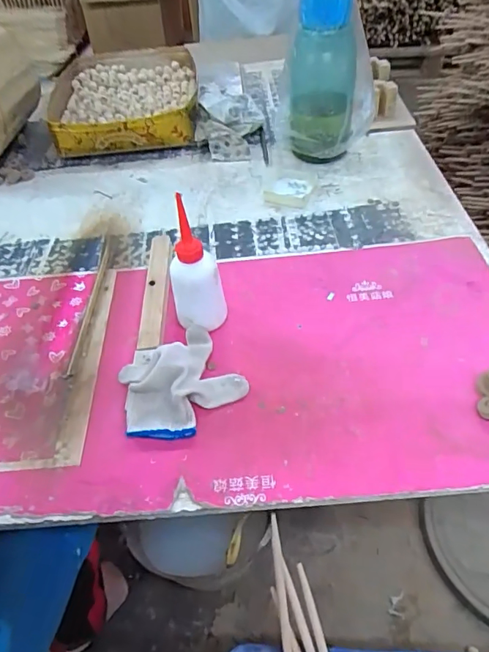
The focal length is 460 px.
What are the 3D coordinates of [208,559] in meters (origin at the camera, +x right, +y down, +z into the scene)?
(-0.066, 0.423, 0.832)

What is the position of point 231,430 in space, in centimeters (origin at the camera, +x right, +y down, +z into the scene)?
(-1.4, 11.0, 48.3)

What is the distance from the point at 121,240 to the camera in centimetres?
71.0

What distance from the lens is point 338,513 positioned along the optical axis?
1011 mm

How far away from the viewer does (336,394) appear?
1.654 feet

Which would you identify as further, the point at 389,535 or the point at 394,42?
the point at 394,42

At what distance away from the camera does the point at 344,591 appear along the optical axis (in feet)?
3.067

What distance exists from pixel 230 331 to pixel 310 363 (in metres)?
0.108

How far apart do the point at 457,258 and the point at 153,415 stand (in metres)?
0.450

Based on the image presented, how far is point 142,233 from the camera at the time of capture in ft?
2.338

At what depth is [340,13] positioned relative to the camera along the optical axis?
66.1 centimetres

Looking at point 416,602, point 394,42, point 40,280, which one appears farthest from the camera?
point 394,42

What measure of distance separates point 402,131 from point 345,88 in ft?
0.450

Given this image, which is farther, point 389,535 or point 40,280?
point 389,535

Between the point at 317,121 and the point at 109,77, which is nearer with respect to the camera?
the point at 317,121

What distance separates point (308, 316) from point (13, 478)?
1.221 feet

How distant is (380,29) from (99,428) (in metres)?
2.457

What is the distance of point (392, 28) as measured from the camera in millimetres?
2285

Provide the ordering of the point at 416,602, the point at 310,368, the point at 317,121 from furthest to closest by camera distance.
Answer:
the point at 416,602
the point at 317,121
the point at 310,368

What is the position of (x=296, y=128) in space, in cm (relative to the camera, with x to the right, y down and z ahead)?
(8.8, -33.8, 78.5)

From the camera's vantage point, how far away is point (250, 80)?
108.7 centimetres

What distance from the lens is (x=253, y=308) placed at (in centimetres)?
59.4

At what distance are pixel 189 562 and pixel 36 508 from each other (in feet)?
1.556
